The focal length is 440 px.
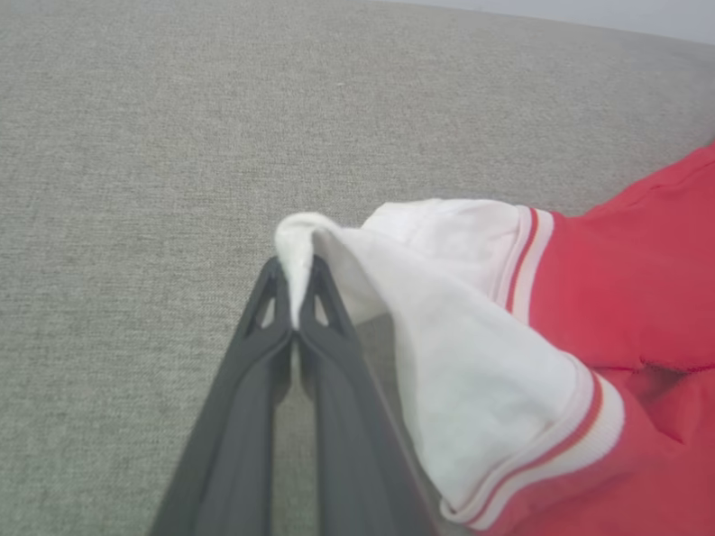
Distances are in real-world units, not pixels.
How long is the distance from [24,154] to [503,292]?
0.226 meters

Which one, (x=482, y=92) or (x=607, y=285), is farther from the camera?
(x=482, y=92)

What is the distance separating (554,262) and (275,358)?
15.1cm

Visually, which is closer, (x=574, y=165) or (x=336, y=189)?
(x=336, y=189)

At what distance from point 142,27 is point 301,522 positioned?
32.0 centimetres

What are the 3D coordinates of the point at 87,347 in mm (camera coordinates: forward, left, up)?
(150, 96, -29)

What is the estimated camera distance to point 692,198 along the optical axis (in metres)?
0.253

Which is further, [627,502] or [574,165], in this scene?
[574,165]

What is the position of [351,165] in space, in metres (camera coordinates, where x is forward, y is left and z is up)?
(0.226, 0.003, 0.053)

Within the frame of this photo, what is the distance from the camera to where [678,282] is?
0.204 metres

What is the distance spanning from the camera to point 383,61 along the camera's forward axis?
30.0cm

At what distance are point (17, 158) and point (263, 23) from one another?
0.687ft

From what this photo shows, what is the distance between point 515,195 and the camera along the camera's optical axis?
23.4 centimetres

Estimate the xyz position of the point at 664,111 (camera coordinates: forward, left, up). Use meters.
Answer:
(0.318, -0.216, 0.111)

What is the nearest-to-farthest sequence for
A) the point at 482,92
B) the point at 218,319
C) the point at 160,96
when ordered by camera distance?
1. the point at 218,319
2. the point at 160,96
3. the point at 482,92

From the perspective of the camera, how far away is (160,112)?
22.6 cm

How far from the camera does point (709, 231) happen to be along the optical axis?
0.786 feet

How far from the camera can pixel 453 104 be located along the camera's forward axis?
0.905 ft

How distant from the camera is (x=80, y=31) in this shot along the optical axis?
27.3 centimetres

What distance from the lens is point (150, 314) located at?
0.527ft

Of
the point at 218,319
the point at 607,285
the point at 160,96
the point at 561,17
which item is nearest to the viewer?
the point at 218,319

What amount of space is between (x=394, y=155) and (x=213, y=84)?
11.8 cm
